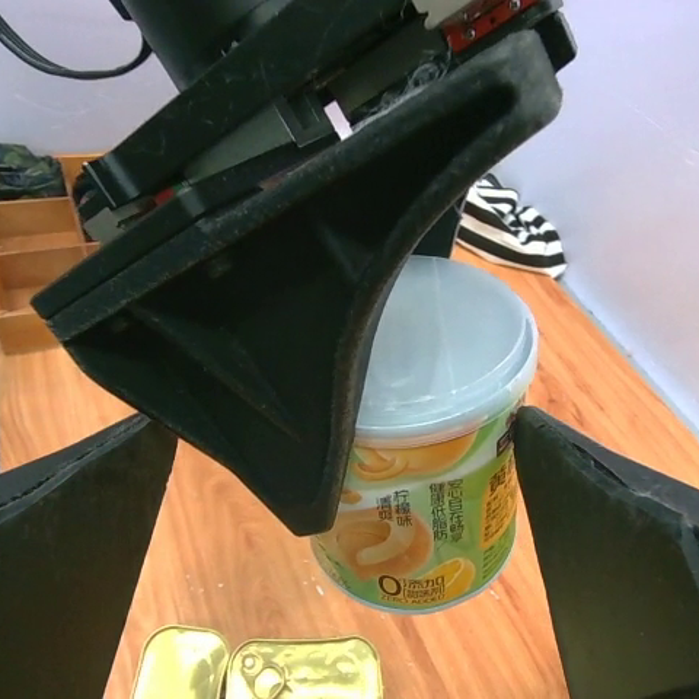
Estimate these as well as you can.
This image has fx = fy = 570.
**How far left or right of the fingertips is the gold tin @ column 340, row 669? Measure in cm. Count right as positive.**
-1.2

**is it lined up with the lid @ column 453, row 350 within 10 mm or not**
No.

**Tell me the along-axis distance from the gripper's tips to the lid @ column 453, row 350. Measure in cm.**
1.1

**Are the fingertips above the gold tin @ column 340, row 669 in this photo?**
Yes.

